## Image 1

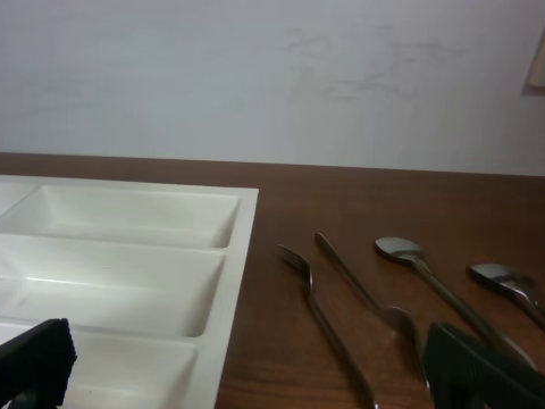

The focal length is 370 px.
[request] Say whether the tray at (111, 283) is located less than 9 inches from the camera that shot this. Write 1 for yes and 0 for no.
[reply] 0
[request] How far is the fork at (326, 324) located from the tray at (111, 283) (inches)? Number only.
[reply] 8.1
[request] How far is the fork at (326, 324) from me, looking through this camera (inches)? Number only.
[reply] 12.7
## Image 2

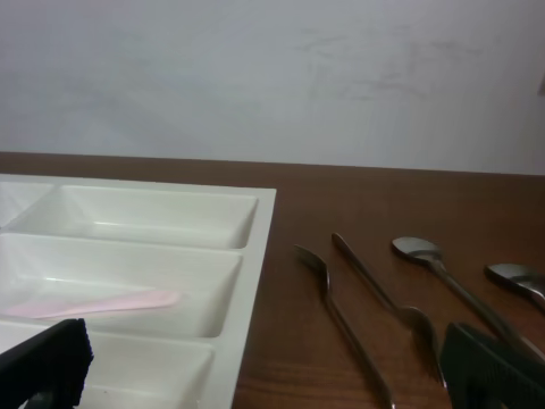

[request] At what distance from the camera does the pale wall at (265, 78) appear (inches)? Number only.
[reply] 21.7
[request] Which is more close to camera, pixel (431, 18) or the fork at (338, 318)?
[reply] fork at (338, 318)
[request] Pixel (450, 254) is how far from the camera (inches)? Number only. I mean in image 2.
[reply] 16.2
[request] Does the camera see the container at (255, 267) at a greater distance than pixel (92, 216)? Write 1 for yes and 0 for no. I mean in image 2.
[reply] 0
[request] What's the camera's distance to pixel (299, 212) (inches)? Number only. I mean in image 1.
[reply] 19.3
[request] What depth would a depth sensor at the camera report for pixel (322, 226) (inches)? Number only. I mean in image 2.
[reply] 18.0
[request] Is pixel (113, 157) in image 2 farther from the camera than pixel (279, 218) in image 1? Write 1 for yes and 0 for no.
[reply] 1
